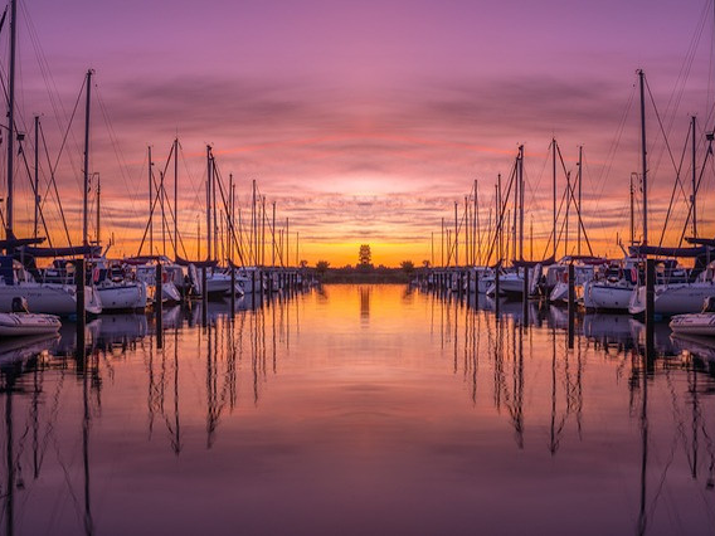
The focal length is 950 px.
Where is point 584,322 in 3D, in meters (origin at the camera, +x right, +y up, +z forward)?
(8.85, -2.13, 36.81)

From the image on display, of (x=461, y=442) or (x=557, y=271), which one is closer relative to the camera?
(x=461, y=442)

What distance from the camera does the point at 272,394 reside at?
15.4 meters

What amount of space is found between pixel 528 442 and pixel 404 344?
47.9 ft

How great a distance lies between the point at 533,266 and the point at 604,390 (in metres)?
54.4

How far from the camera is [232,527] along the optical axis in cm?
747

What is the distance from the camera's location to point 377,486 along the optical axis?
29.2ft

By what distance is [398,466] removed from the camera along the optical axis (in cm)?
979

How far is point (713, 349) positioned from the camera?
77.3 feet

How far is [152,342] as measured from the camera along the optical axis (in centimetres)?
2636

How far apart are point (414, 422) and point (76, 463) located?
15.0ft

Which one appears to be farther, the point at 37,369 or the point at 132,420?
the point at 37,369

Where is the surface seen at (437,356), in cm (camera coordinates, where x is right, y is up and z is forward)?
(187, -207, 2211)

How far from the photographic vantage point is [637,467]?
9727mm

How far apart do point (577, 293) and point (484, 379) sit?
47.8 m

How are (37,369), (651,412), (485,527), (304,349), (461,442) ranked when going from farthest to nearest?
1. (304,349)
2. (37,369)
3. (651,412)
4. (461,442)
5. (485,527)

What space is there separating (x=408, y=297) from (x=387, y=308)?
949 inches

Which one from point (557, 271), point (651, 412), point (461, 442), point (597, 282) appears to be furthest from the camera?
point (557, 271)

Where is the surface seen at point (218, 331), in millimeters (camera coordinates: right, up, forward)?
(-4650, -2126, 31710)

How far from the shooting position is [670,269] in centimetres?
3971

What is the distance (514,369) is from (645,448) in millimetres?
8626

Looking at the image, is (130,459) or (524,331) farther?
(524,331)

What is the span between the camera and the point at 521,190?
6891 centimetres
